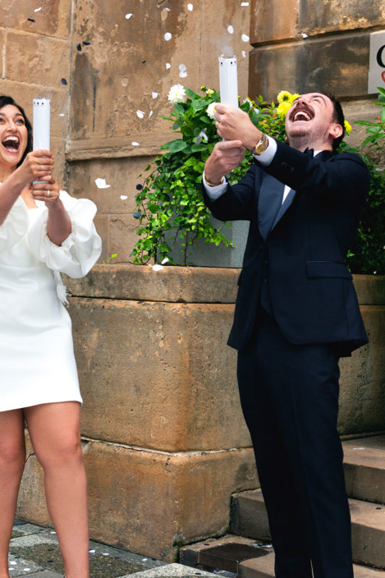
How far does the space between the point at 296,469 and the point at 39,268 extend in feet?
3.96

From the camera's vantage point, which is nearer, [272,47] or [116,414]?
[116,414]

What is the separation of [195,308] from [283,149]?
1.55 meters

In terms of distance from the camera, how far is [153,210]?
16.3 feet

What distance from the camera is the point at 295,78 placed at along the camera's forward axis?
6272mm

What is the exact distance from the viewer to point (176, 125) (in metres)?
4.97

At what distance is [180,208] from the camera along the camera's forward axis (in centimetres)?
478

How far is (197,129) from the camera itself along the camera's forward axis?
4817 mm

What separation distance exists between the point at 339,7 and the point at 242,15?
1.49 metres

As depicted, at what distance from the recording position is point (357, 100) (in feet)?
19.7

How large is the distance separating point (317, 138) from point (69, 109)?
5.57m

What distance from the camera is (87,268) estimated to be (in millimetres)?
3724

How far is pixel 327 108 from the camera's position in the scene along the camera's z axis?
349cm

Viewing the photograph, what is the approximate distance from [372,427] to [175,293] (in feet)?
4.88

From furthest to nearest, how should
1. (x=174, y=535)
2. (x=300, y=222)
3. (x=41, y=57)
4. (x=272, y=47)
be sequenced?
(x=41, y=57) > (x=272, y=47) > (x=174, y=535) > (x=300, y=222)

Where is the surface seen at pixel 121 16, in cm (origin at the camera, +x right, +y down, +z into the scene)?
(-60, -230, 824)

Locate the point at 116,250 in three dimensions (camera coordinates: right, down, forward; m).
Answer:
(-0.62, -0.32, 8.10)

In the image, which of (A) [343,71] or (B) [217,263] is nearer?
(B) [217,263]

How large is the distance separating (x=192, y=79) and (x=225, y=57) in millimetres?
4923

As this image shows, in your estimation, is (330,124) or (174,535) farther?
(174,535)

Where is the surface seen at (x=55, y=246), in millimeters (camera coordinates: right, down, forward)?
(-505, -156, 3618)

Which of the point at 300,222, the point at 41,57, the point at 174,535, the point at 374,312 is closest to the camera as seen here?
the point at 300,222

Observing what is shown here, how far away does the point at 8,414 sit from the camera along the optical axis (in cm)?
362
